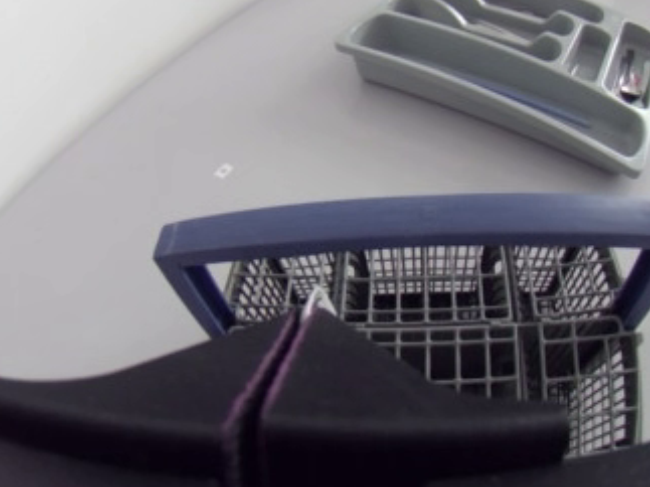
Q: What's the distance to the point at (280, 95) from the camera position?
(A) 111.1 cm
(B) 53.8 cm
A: (B)
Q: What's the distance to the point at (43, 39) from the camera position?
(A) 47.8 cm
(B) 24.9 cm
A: (A)
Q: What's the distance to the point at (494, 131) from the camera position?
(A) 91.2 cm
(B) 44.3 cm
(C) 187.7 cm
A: (B)
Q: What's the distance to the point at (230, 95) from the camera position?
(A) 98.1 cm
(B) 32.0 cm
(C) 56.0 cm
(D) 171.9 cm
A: (C)
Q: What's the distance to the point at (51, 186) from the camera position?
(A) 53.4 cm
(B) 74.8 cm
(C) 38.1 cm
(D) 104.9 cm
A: (A)
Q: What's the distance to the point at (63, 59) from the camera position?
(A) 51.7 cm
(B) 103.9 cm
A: (A)
